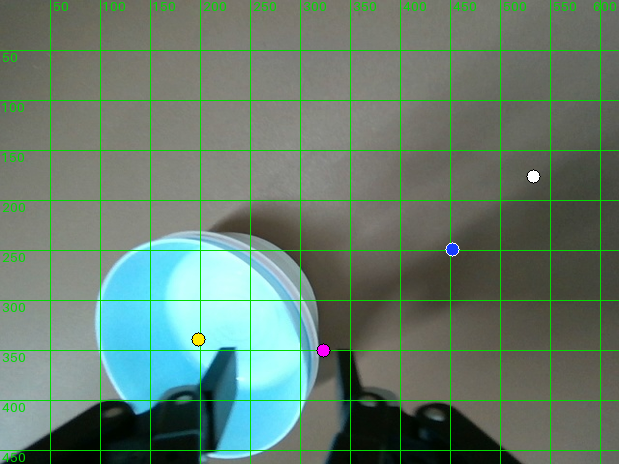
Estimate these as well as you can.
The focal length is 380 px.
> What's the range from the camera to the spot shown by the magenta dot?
23.7 centimetres
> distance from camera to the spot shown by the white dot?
18.6 centimetres
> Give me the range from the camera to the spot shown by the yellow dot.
24.4 centimetres
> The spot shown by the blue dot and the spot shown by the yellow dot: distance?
16.7 centimetres
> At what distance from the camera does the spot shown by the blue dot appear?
20.4 centimetres
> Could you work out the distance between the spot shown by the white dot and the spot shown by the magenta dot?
15.5 centimetres
